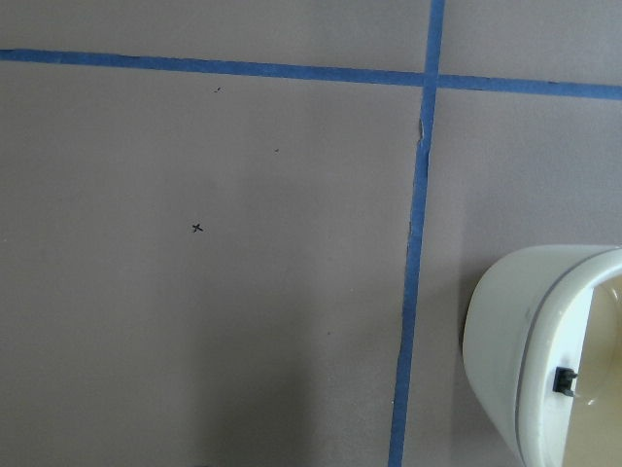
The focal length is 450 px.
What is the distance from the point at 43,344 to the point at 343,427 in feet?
0.807

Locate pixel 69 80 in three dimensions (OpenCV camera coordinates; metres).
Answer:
(-0.191, -0.120, 0.354)

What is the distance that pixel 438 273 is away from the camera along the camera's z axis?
33.7cm

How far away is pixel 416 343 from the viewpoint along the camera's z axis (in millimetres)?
339

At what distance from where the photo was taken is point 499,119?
13.11 inches

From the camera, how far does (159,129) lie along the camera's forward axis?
349 millimetres

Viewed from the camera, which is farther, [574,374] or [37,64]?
[37,64]

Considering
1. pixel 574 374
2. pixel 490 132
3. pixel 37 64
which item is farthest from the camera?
pixel 37 64

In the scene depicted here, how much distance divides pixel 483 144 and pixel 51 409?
15.54 inches

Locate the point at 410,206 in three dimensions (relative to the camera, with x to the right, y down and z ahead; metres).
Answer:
(0.074, -0.019, 0.338)

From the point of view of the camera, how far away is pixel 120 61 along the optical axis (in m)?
0.351

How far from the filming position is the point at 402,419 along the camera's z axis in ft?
1.116

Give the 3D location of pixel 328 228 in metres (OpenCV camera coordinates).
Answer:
(0.013, -0.003, 0.342)

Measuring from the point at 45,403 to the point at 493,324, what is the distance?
13.51 inches

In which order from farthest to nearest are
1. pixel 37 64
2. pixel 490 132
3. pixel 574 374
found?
pixel 37 64 → pixel 490 132 → pixel 574 374

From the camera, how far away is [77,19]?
35.3 centimetres

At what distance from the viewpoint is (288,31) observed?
342 mm

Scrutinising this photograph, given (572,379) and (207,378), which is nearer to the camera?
(572,379)

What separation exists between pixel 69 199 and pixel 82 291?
73mm

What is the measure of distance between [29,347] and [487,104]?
403 millimetres

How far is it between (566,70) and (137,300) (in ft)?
1.205

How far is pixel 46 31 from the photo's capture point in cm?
35.5
